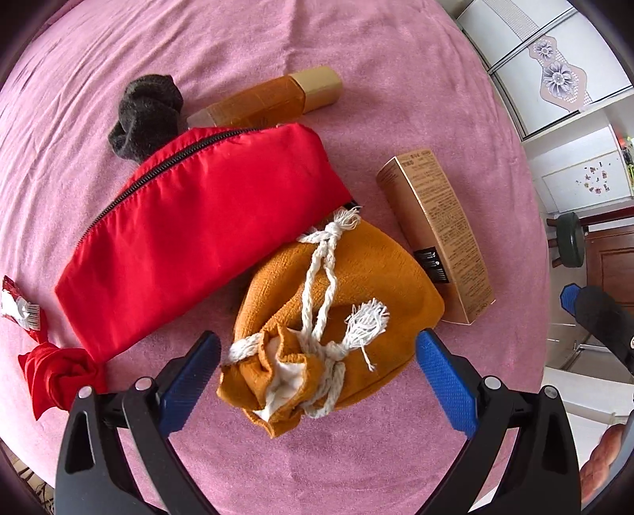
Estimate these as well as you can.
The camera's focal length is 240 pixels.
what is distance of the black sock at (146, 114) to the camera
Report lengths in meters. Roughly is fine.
Around 0.11m.
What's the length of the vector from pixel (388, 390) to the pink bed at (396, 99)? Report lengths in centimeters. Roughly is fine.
Around 26cm.
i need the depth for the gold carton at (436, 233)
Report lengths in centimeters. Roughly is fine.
Around 14cm.
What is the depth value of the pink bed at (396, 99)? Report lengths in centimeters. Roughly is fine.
Around 19cm.
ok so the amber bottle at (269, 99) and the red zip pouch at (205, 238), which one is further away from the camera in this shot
The amber bottle.
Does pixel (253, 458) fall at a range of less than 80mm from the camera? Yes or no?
No.
